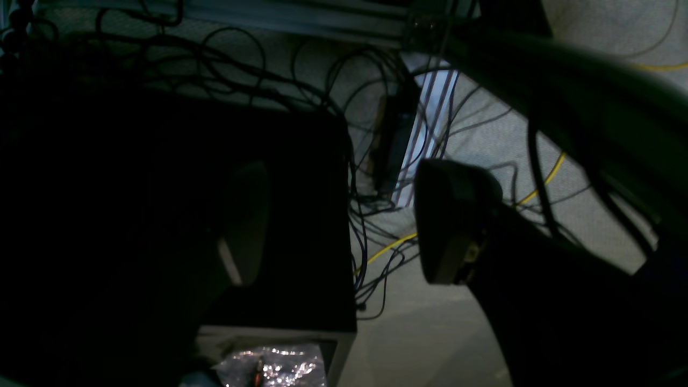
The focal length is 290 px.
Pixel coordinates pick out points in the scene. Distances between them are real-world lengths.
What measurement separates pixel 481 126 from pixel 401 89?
9.24 inches

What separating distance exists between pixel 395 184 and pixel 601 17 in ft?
2.02

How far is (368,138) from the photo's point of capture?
0.64m

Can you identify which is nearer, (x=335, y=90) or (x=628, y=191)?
(x=628, y=191)

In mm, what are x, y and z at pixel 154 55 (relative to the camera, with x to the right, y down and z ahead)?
(-370, -267, 549)

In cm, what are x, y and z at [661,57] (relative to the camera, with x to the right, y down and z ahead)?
(77.6, -34.5, 70.7)

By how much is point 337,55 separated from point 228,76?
0.22 meters

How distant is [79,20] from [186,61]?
0.19 metres

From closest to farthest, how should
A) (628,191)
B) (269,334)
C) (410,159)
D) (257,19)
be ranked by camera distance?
(628,191) → (269,334) → (257,19) → (410,159)

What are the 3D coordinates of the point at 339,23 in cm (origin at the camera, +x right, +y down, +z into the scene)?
(-1.7, -27.5, 46.3)

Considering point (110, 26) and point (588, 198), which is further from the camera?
point (588, 198)

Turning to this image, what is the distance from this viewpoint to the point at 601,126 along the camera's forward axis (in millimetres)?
182

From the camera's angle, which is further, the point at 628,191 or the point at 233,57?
the point at 233,57

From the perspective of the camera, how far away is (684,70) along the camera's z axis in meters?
0.72

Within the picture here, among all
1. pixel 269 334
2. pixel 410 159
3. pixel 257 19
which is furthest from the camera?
pixel 410 159

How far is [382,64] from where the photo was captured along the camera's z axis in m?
0.55

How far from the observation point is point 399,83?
56.8 centimetres

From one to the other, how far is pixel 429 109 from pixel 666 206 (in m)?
0.47

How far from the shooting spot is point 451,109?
647 mm

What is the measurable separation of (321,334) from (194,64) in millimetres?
561

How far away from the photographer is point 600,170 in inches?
7.17

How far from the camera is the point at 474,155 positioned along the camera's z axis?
0.71 metres

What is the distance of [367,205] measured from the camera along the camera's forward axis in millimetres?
723
